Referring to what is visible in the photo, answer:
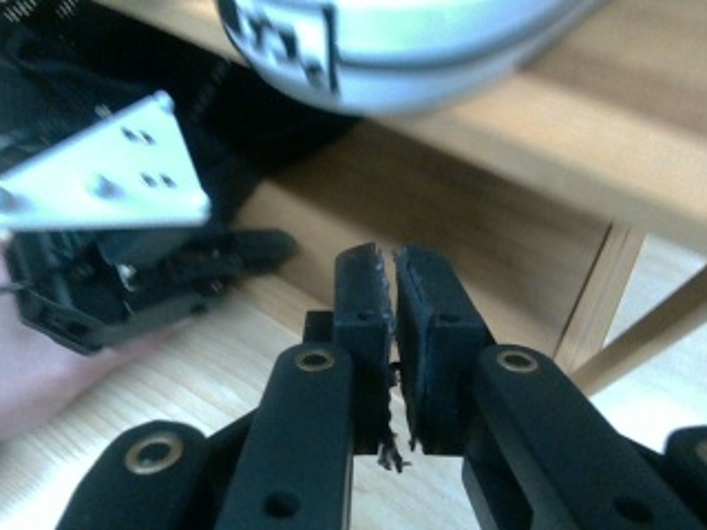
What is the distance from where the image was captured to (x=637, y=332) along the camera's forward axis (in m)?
0.187

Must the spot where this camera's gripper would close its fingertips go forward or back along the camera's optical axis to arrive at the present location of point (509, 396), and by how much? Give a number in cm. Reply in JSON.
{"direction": "back", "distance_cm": 4.8}

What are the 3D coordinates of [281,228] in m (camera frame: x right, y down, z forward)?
(-0.047, -0.024, 0.312)

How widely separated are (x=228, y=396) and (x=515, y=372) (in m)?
0.217

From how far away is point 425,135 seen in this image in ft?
0.350

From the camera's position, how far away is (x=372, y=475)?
0.783ft

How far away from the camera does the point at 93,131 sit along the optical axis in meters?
0.159

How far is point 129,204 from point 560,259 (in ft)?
0.813

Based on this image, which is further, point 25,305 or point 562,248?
point 562,248

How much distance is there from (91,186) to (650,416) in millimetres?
282

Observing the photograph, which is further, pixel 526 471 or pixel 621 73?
pixel 621 73

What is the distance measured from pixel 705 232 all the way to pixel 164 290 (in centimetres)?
18.8

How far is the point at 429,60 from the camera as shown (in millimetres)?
90

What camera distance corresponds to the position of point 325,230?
1.018ft

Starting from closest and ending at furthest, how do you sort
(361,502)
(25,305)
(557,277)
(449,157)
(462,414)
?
(462,414)
(25,305)
(361,502)
(557,277)
(449,157)

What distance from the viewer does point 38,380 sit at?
20.4 centimetres

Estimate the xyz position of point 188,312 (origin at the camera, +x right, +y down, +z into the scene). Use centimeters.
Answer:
(-7.8, 2.2, 22.6)

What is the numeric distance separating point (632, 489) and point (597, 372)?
0.185 m

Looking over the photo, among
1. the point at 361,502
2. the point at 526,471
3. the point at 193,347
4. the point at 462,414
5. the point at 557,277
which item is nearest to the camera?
the point at 526,471

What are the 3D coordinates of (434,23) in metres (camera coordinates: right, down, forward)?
(0.014, -0.043, 0.085)

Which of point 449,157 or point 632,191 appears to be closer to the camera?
point 632,191

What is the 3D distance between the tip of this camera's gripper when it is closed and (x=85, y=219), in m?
0.091

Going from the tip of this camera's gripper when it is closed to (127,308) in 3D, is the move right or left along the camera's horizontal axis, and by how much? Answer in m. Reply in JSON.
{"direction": "left", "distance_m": 0.097}

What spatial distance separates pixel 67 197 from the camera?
13.8 cm

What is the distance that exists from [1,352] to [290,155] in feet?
0.662

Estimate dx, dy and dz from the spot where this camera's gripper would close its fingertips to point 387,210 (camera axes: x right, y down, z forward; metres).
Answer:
(0.017, -0.042, 0.206)

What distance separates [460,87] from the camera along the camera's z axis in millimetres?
98
